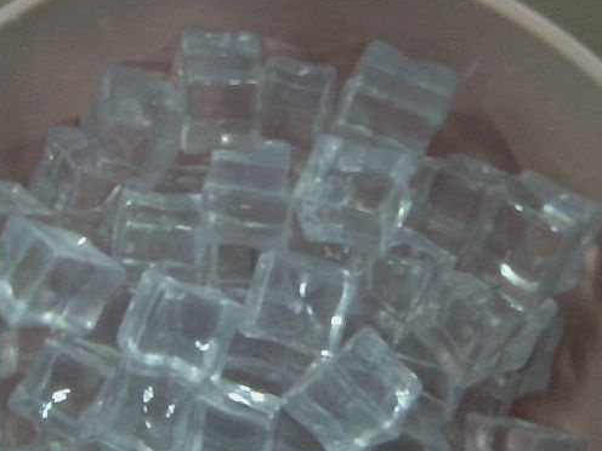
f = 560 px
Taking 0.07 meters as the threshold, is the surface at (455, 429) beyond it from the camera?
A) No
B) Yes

B

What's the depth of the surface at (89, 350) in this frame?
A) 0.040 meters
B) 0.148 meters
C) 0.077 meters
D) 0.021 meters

B

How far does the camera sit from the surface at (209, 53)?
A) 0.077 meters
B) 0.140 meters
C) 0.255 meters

B

